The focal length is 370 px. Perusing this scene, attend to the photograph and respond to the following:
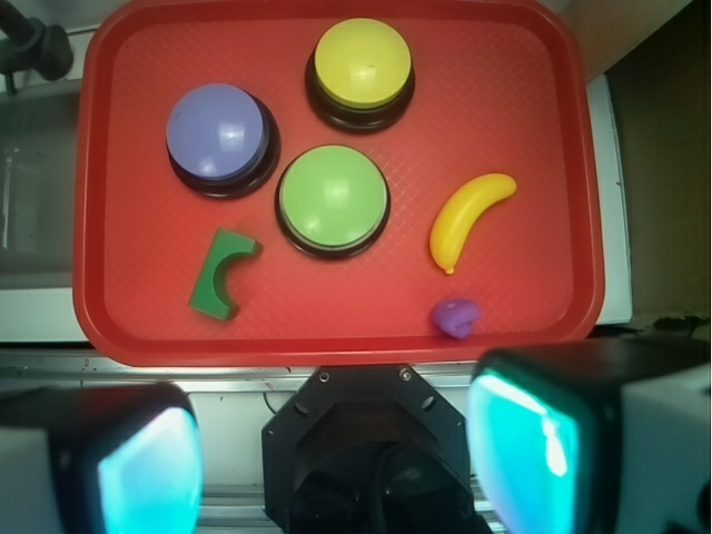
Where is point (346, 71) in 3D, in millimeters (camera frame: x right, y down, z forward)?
(6, -142, 256)

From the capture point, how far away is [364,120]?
0.28m

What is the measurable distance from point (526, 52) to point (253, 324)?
323mm

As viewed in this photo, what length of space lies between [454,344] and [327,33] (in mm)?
247

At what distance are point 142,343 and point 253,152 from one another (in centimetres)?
16.3

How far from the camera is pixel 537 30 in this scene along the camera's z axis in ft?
0.97

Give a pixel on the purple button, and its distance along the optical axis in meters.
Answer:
(216, 134), 0.251 meters

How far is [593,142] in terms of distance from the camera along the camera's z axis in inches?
11.75

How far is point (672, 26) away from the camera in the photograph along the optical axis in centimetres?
22.4

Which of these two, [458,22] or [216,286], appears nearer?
[216,286]

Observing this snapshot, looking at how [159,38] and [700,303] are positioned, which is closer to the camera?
[700,303]

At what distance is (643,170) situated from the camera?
0.28 meters

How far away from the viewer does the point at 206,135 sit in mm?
251

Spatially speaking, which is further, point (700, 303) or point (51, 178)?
point (51, 178)

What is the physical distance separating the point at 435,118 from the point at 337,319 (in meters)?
0.18

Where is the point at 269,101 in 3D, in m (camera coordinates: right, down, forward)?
(-0.055, -0.136, 0.289)

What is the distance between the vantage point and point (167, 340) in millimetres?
275

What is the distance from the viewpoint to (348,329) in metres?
0.28
